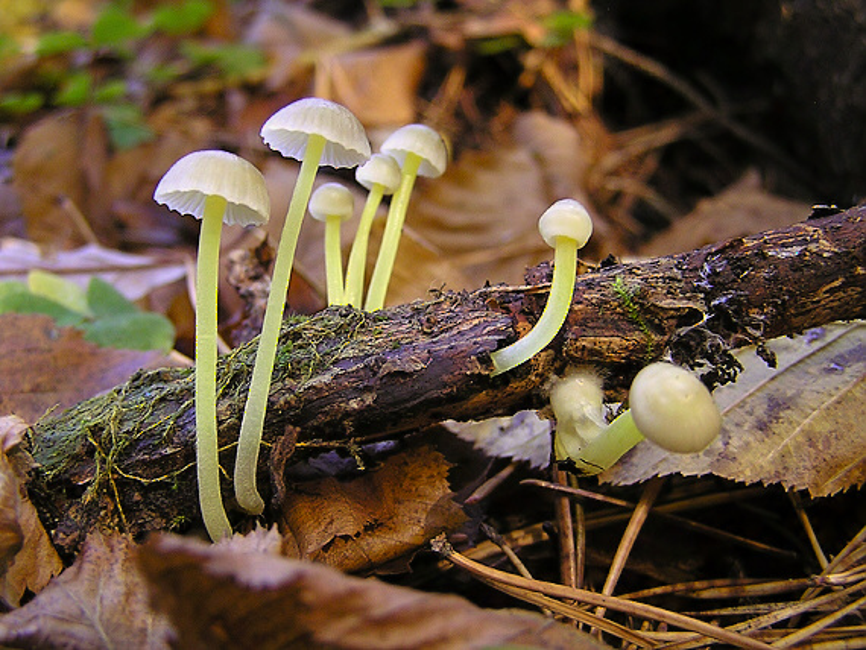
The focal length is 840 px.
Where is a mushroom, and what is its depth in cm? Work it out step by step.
Position in the image: (313, 149)
Endpoints: (237, 501), (322, 100)
Span in the image = √((322 − 237)² + (501 − 100)²) = 410 px
True span ≈ 5.4 cm
Distance from the camera = focal length × true span / span in the image = 840 × 5.4 / 410 = 11.1 cm
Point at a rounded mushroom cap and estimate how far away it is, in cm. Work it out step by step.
Position in the image: (216, 183)
Endpoints: (163, 176), (269, 199)
Span in the image = √((269 − 163)² + (199 − 176)²) = 108 px
True span ≈ 1.3 cm
Distance from the camera = focal length × true span / span in the image = 840 × 1.3 / 108 = 10.1 cm
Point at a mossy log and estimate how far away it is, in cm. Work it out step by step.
Position in the image: (435, 371)
Endpoints: (34, 474), (860, 255)
Span in the image = √((860 − 34)² + (474 − 255)²) = 855 px
True span ≈ 11.9 cm
Distance from the camera = focal length × true span / span in the image = 840 × 11.9 / 855 = 11.7 cm
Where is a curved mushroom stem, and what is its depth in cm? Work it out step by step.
Position in the image: (271, 333)
Endpoints: (240, 506), (310, 135)
Span in the image = √((310 − 240)² + (506 − 135)²) = 378 px
True span ≈ 5.0 cm
Distance from the camera = focal length × true span / span in the image = 840 × 5.0 / 378 = 11.1 cm
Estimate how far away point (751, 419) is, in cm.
12.7
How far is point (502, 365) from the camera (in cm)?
11.3
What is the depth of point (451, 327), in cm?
11.7
